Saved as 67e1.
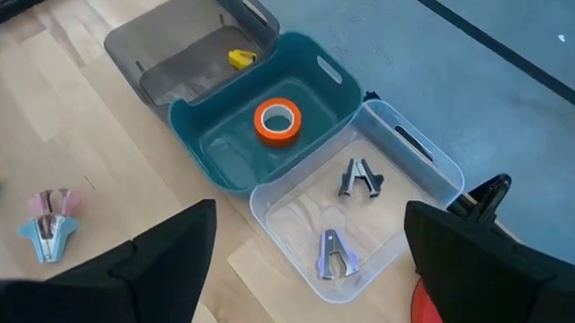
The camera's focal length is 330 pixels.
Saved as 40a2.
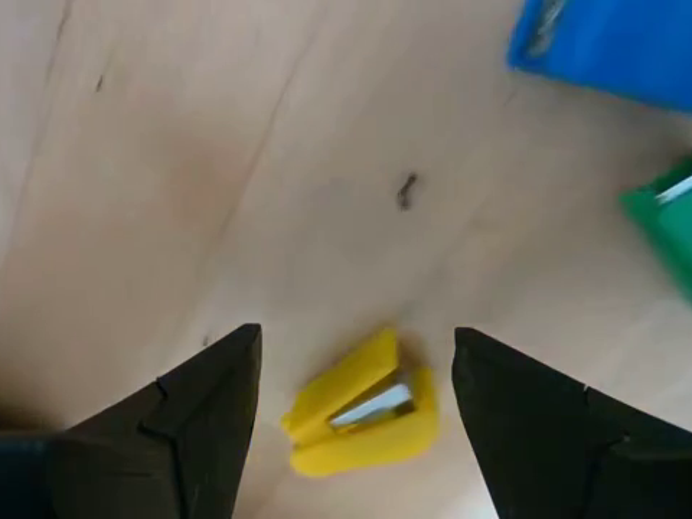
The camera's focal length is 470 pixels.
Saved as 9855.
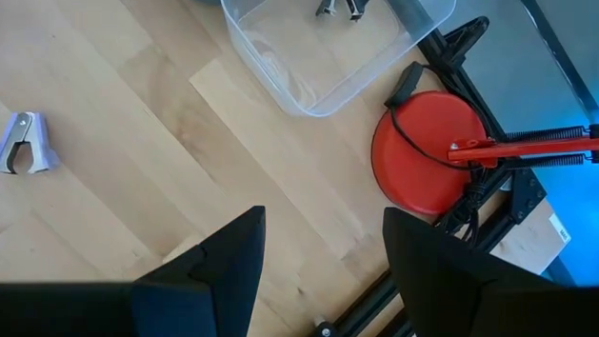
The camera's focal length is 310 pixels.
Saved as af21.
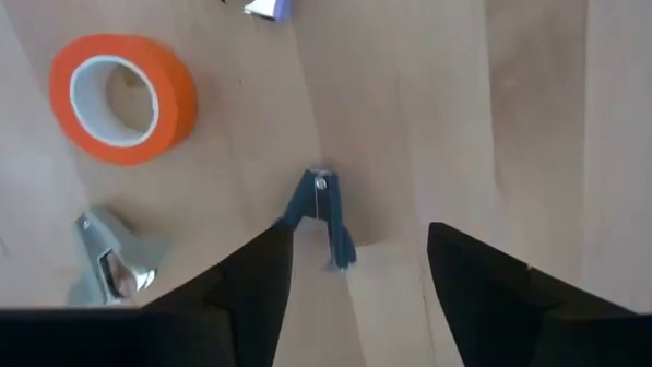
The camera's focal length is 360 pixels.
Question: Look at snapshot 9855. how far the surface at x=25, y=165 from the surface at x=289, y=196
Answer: About 252 millimetres apart.

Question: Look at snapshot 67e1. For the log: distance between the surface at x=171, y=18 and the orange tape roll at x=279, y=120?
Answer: They're about 229 millimetres apart.

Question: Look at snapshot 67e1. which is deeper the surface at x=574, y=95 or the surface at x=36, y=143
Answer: The surface at x=574, y=95.

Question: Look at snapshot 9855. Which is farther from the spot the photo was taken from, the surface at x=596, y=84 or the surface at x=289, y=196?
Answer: I think the surface at x=596, y=84.

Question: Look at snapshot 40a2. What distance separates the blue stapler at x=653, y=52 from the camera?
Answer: Close to 74 millimetres.

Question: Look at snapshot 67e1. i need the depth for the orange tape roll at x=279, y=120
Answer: Approximately 437 millimetres.

